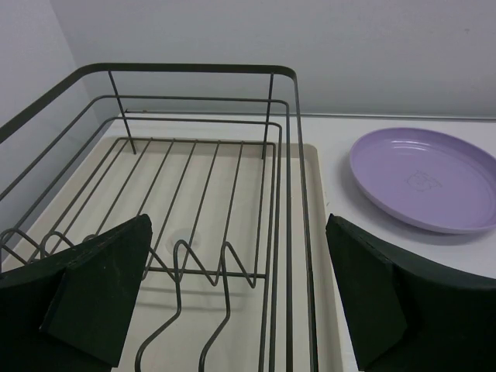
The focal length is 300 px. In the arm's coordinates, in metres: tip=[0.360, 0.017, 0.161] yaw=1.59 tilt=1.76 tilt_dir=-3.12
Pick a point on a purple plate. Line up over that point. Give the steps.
Purple plate: pixel (426, 178)
Spot straight below the gripper: (245, 348)
Offset right in the picture ~ 0.248 m
Offset up in the picture ~ 0.223 m
Picture right, in the arm's axes = (cos(yaw), sin(yaw)) = (cos(1.59), sin(1.59)) = (-0.019, 1.000)
Picture up, in the arm's axes = (-sin(yaw), cos(yaw)) = (-1.000, -0.019)
Move = offset right * picture right + offset up * picture up = 0.248 * (-0.019, 1.000) + 0.223 * (-1.000, -0.019) = (-0.228, 0.244) m
Goal = tip + move = (0.360, 0.017) + (-0.228, 0.244) = (0.132, 0.261) m
Length of the move = sqrt((-0.228)**2 + 0.244**2) = 0.334 m
Lined up before moving (within 0.02 m)? 0.334 >= 0.02, so no
